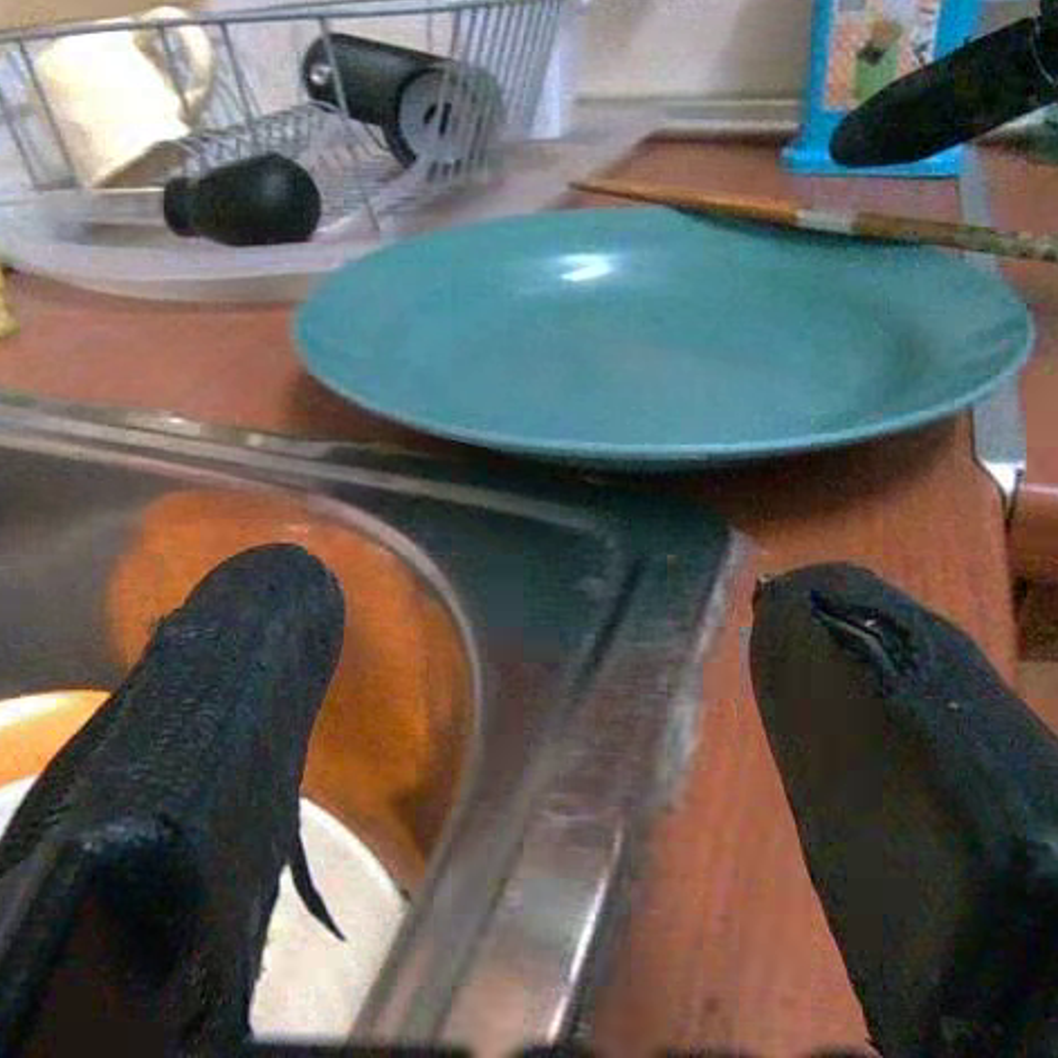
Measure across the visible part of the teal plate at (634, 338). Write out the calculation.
Physical span: about 22.7 cm
Endpoints: (297, 338), (1029, 338)
Apparent span = 1029 - 297 = 732 px
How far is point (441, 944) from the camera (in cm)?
14.9
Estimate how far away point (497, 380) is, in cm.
31.9
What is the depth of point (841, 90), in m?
0.610
